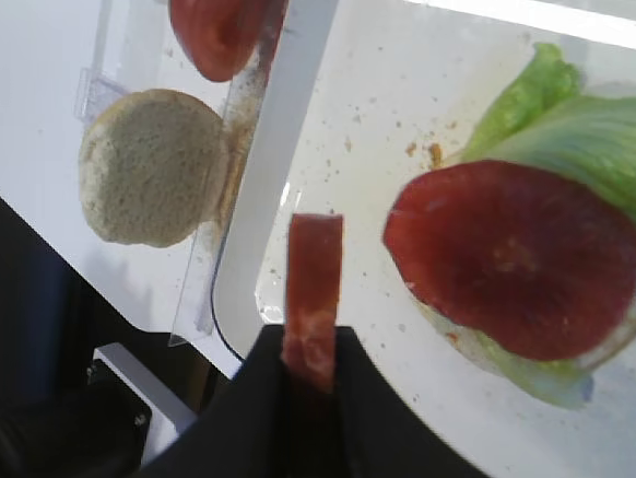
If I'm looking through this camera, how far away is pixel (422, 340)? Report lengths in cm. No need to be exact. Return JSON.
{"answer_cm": 24}

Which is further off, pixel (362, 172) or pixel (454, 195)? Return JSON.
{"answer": "pixel (362, 172)"}

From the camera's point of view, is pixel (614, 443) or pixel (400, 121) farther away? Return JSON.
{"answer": "pixel (400, 121)"}

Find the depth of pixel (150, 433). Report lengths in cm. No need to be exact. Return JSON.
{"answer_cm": 43}

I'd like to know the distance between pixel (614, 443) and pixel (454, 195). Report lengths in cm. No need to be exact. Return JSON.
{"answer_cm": 11}

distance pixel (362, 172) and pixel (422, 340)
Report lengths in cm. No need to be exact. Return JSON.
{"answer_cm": 8}

